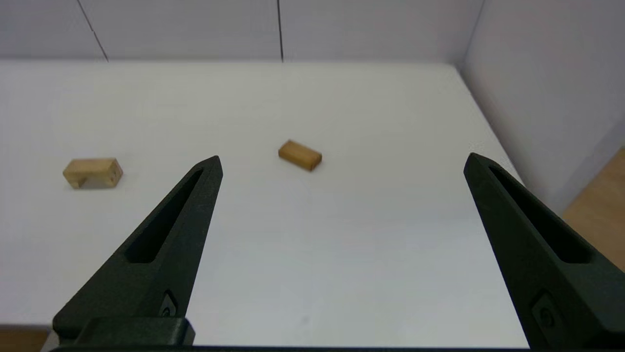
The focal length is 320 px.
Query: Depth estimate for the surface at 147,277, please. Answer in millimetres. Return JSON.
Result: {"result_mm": 71}
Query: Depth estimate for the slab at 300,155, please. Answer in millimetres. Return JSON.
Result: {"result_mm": 444}
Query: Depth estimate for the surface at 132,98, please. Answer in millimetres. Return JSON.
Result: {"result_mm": 585}
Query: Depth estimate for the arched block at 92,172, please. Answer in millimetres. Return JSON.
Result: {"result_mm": 410}
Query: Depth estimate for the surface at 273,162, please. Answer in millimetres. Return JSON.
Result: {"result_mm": 457}
